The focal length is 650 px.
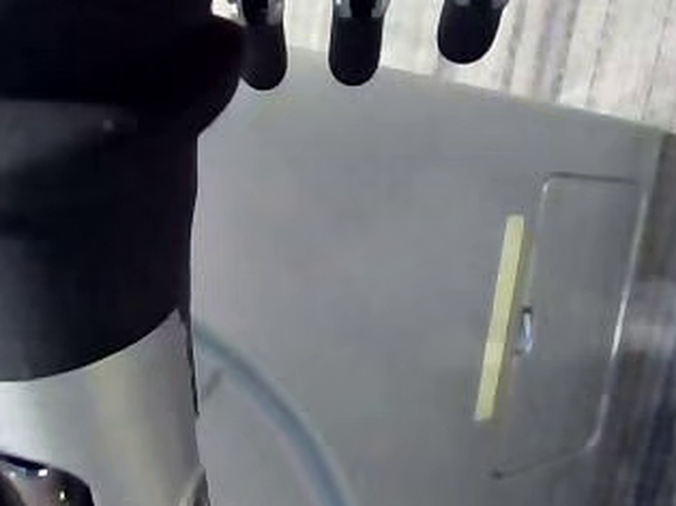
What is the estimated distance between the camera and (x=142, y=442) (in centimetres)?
7.0

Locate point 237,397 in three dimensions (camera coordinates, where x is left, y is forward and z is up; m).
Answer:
(0.038, 0.243, -0.054)

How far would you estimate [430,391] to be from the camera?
0.329 metres

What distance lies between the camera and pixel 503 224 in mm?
360

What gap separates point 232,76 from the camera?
0.064 metres

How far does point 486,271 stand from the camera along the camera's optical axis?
0.352m

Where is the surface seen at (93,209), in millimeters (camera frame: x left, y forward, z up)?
(21, 55, 4)

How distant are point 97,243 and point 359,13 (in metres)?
0.125

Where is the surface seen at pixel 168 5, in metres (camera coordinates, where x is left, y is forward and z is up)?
(0.014, 0.052, 0.020)

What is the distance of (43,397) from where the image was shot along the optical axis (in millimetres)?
62

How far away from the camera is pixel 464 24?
0.571 ft

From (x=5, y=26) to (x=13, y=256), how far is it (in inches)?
0.77

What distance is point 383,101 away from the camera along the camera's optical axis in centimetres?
27.9

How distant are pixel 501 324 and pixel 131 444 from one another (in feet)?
1.065

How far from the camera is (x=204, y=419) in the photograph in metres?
0.235
